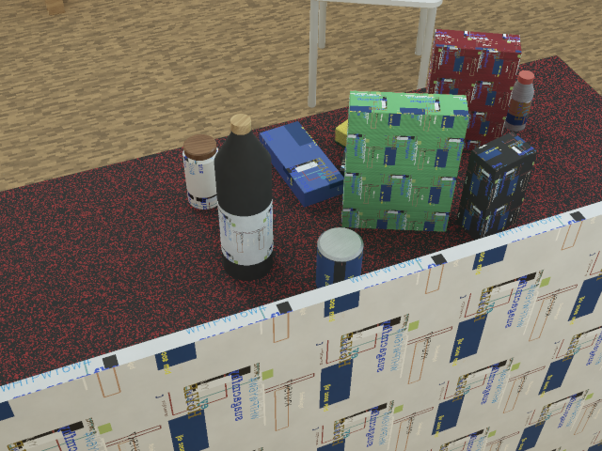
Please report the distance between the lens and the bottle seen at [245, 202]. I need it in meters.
1.25 m.
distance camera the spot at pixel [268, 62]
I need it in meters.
3.13 m.
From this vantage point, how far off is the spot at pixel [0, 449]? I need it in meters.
0.88 m.
